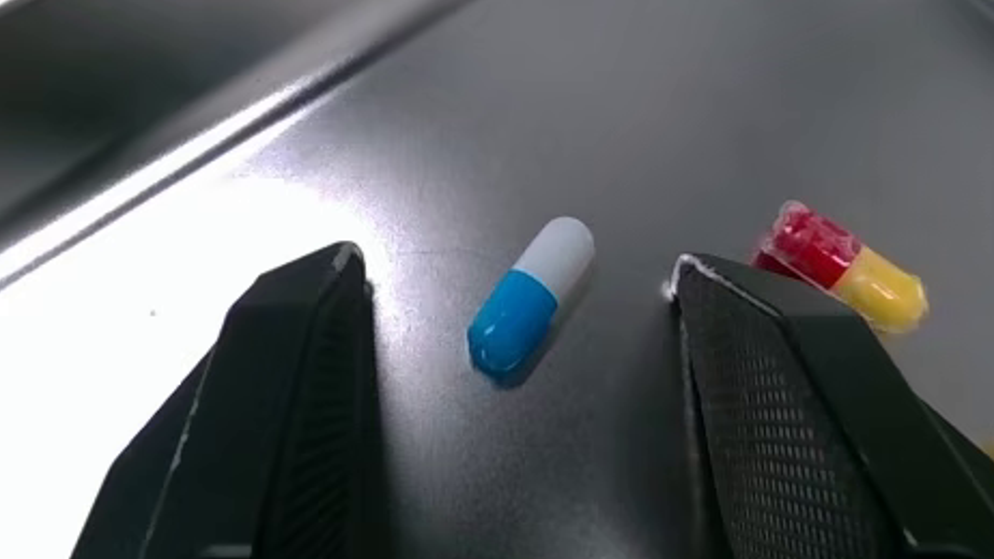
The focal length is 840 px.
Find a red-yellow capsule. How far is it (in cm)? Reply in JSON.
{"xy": [848, 269], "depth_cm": 10.1}
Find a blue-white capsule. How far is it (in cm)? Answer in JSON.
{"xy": [530, 297], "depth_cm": 10.3}
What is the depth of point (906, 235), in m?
0.112
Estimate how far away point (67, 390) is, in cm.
10.0
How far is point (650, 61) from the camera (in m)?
0.124
